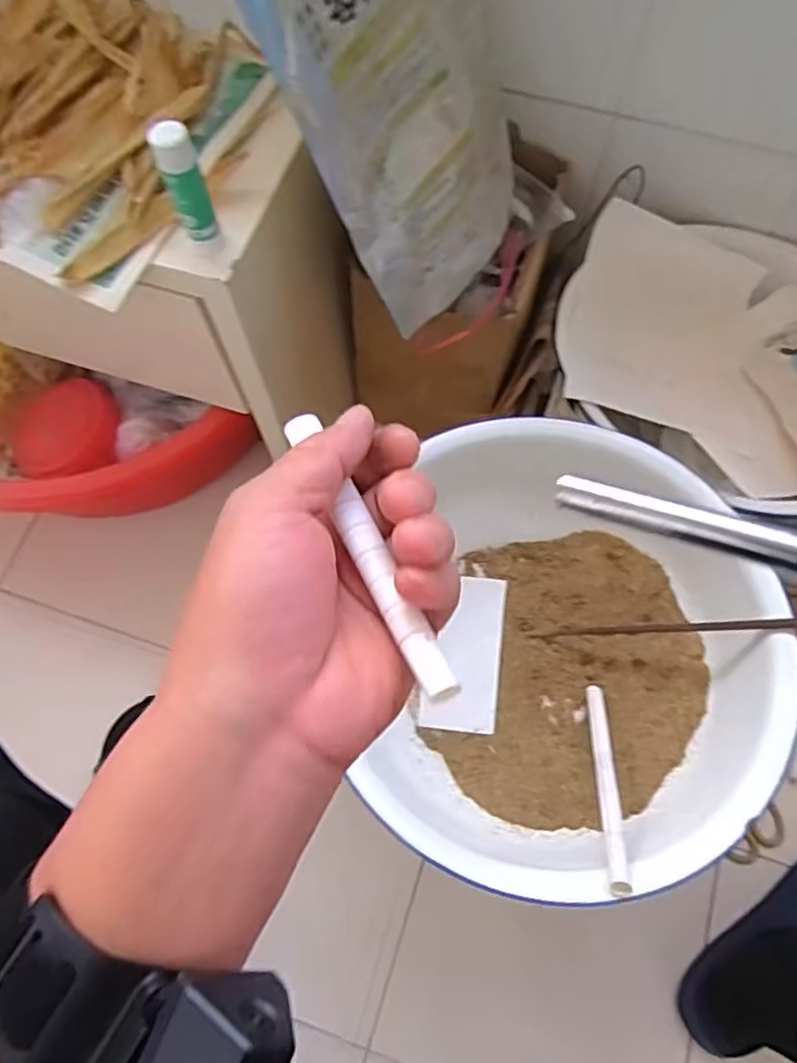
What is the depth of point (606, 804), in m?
0.494
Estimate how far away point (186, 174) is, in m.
0.452
